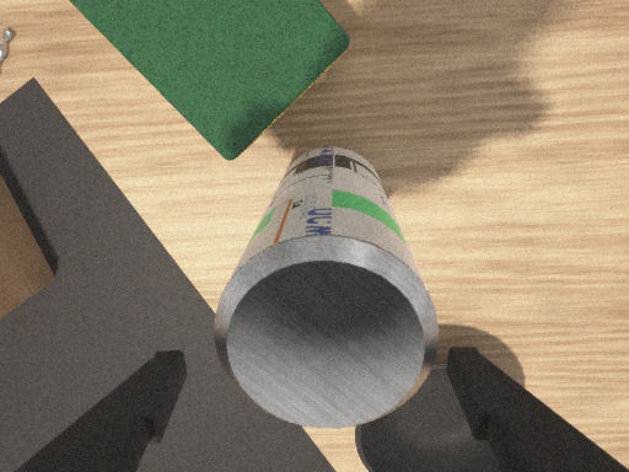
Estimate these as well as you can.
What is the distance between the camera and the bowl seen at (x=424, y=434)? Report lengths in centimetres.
27.0 cm.
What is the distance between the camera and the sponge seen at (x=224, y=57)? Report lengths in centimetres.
16.9 cm.
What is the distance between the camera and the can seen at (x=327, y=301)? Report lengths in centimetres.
9.3 cm.
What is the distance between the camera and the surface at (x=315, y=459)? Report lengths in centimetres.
28.6 cm.
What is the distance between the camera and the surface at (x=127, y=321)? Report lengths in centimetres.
25.5 cm.
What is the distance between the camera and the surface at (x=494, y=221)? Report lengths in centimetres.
22.4 cm.
